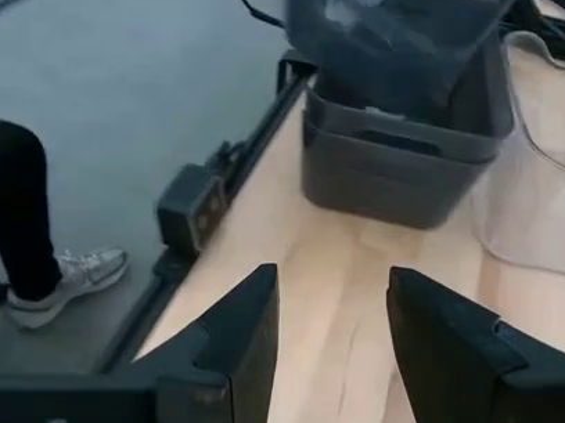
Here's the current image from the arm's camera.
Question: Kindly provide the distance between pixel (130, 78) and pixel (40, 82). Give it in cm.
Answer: Close to 33.5 centimeters.

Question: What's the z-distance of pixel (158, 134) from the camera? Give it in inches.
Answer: 63.1 inches from the camera.

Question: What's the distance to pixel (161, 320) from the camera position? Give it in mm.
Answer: About 293 millimeters from the camera.

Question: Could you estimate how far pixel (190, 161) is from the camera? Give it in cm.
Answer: Around 152.9 centimeters.

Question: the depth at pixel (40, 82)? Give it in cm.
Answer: Estimated at 174.9 centimeters.

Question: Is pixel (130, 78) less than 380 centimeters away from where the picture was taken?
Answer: yes

